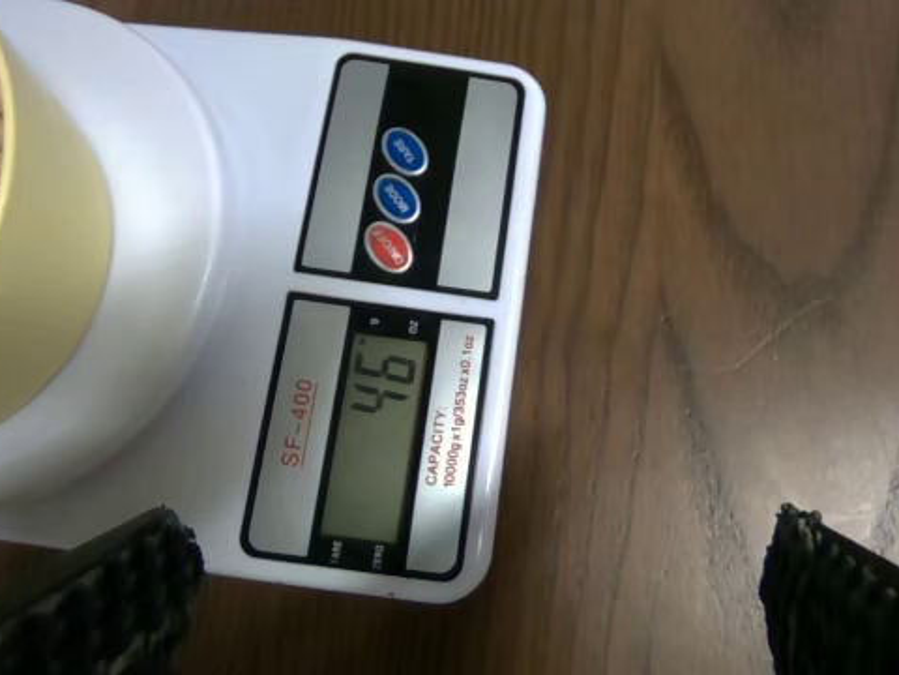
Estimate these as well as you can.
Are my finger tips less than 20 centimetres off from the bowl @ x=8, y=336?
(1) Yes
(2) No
1

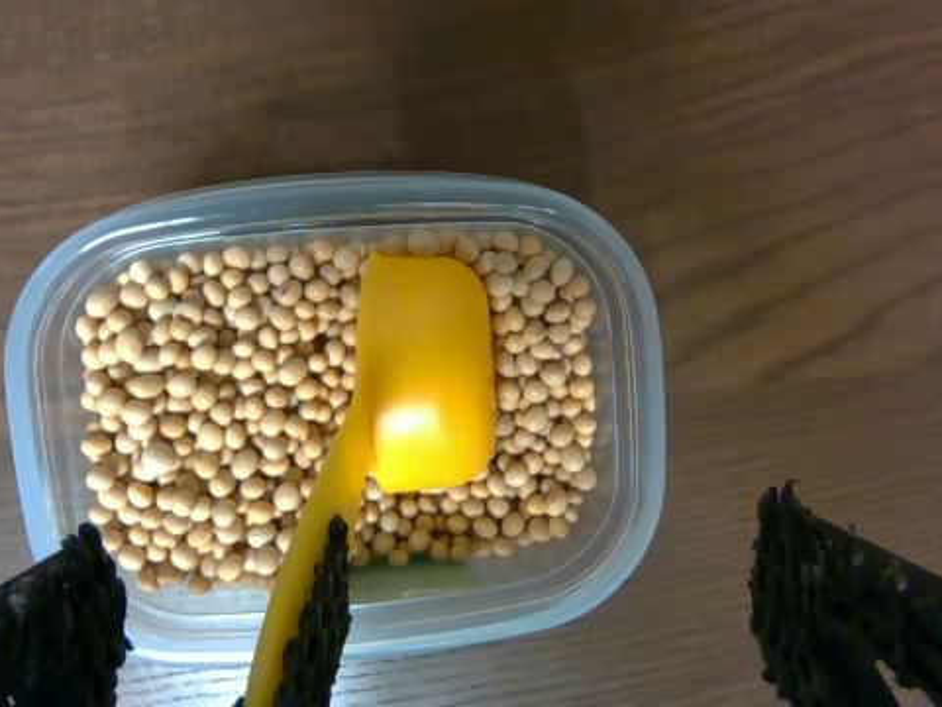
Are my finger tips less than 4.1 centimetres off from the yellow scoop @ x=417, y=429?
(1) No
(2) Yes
1

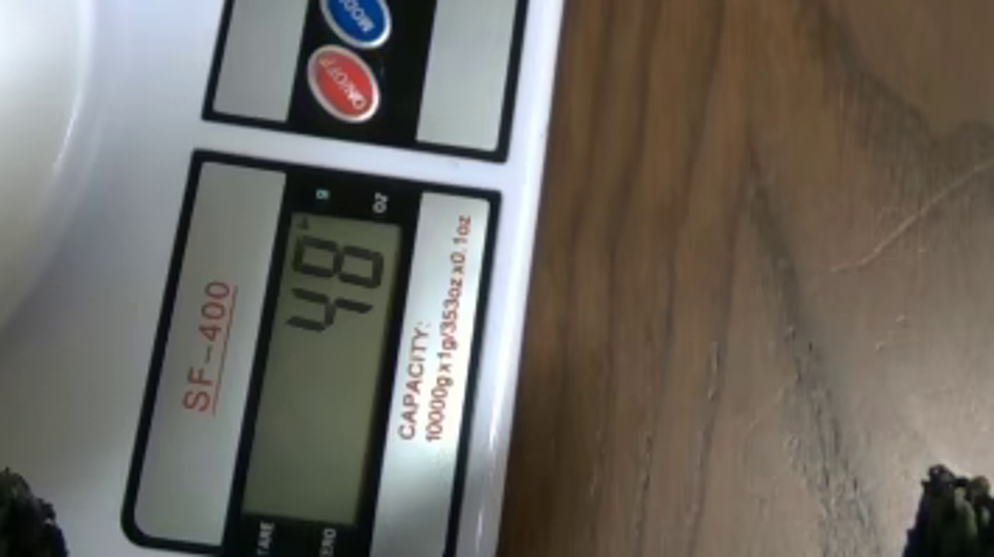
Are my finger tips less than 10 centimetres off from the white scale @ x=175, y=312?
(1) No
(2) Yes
2

